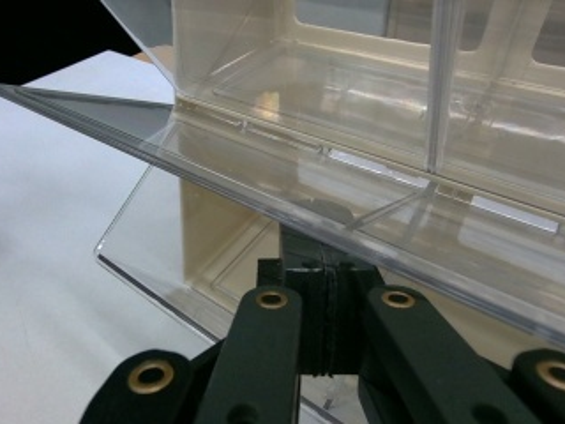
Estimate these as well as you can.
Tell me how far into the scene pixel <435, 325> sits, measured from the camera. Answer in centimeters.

6.4cm

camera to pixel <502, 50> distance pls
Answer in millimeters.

175mm

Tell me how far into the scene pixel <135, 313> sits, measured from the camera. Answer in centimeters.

25.1cm

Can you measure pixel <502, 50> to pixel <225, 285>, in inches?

8.1in

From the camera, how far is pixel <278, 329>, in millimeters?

64mm

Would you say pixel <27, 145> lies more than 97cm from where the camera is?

No

